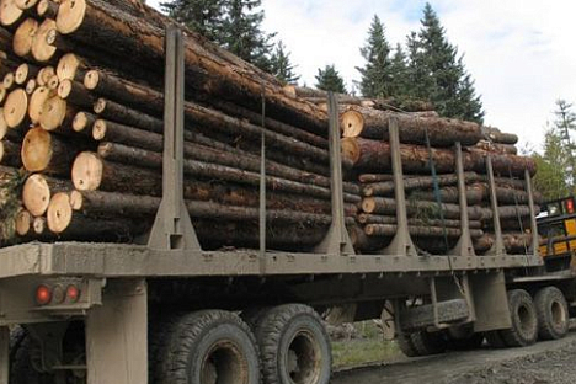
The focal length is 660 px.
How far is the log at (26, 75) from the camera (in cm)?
541.0
